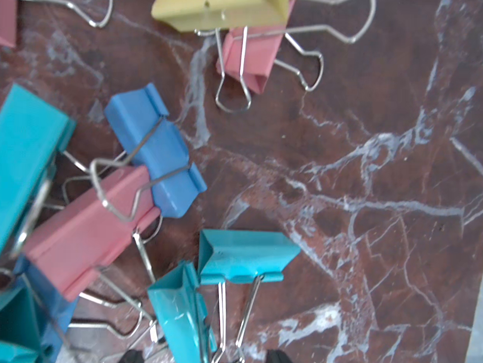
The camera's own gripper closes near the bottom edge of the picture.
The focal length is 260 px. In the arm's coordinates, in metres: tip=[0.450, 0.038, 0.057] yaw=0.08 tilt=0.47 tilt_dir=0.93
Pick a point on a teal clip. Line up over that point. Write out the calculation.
Teal clip: at (182, 323)
Where the gripper would land: (189, 327)
Offset right in the image ≈ -0.002 m
Offset up in the image ≈ 0.001 m
Image right, in the arm's axes = (cos(yaw), sin(yaw)) = (cos(0.08), sin(0.08)) = (0.997, 0.080)
Image up, in the arm's axes = (-sin(yaw), cos(yaw)) = (-0.080, 0.997)
Move = offset right × image right + offset up × image up = -0.002 × (0.997, 0.080) + 0.001 × (-0.080, 0.997) = (-0.002, 0.001) m
Target = tip + move = (0.450, 0.038) + (-0.002, 0.001) = (0.448, 0.039) m
Length of the move = √((-0.002)² + 0.001²) = 0.002 m
Lined up already (within 0.02 m)? 0.002 < 0.02, so yes
